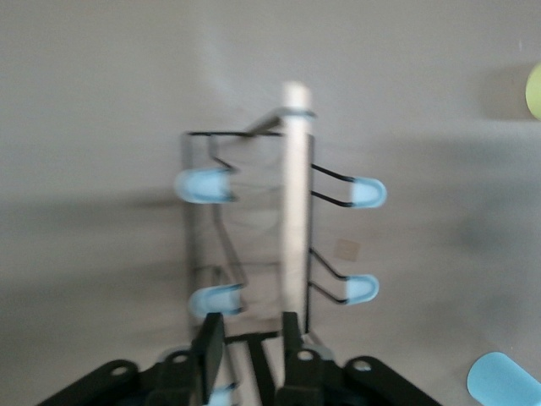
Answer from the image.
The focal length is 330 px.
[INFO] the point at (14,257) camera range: 12.3 inches
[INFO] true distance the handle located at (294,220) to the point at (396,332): 12.0 inches
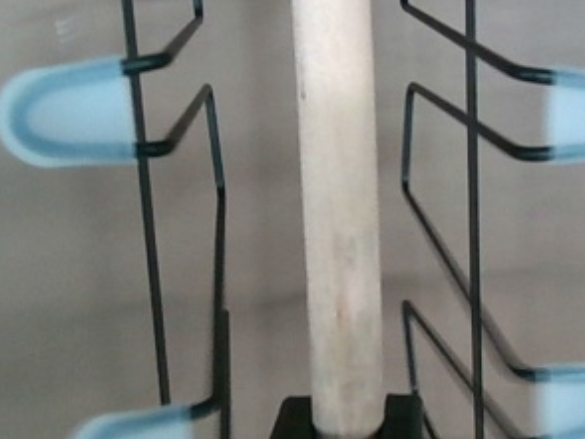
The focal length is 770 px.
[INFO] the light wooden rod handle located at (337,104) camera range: 5.3 inches
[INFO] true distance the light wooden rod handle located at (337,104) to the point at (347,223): 0.8 inches
